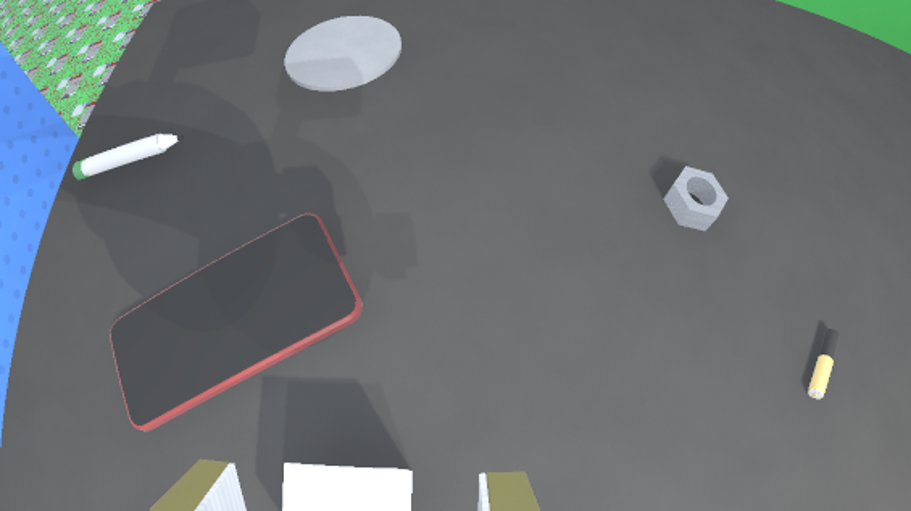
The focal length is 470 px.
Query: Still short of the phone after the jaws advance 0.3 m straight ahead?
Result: No.
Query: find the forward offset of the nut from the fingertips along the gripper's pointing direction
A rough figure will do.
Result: 0.18 m.
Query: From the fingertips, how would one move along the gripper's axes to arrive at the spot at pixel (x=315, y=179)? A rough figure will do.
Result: 0.06 m left, 0.07 m up and 0.19 m forward.
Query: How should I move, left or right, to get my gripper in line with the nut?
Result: Right.
